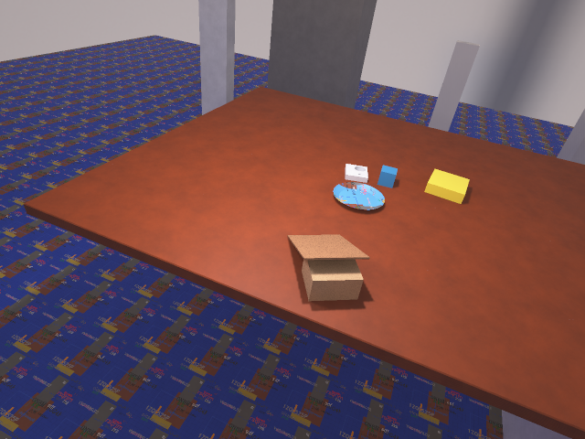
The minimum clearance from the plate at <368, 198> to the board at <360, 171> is 0.03 meters.
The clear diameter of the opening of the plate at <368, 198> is 0.14 meters.
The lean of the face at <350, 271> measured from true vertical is 90°.
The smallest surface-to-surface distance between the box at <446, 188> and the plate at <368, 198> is 0.15 meters.
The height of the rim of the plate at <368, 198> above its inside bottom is 0.01 meters.
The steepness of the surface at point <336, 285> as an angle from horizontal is 90°.
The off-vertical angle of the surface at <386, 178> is 0°.
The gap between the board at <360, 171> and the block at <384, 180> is 0.03 meters.
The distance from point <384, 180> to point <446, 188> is 0.17 meters.
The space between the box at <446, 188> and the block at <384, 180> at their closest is 0.09 meters.
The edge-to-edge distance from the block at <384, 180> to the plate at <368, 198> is 0.05 meters.
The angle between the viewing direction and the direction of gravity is 55°.
